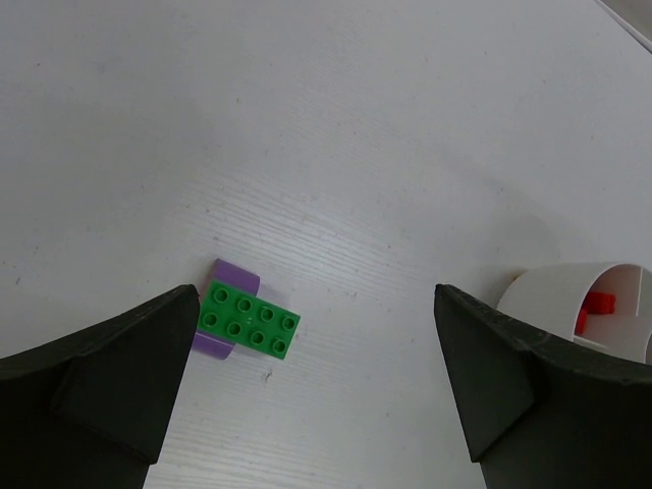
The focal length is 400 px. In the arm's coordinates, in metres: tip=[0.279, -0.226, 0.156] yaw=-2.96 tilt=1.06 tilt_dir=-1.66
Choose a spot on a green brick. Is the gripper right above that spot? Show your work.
Green brick: pixel (236, 316)
Where the gripper would land: (243, 293)
Error right in the image: about -0.004 m
Error up in the image: about -0.014 m
Image right, in the arm's axes = (cos(yaw), sin(yaw)) = (cos(-2.96), sin(-2.96)) = (-0.984, -0.181)
Image up, in the arm's axes = (-sin(yaw), cos(yaw)) = (0.181, -0.984)
Move = error right * image right + error up * image up = -0.004 * (-0.984, -0.181) + (-0.014) * (0.181, -0.984) = (0.001, 0.015) m
New position = tip + move = (0.279, -0.226) + (0.001, 0.015) = (0.280, -0.211) m
Distance to move = sqrt(0.001^2 + 0.015^2) = 0.015 m
Lined up (within 0.02 m)? 0.015 < 0.02, so yes
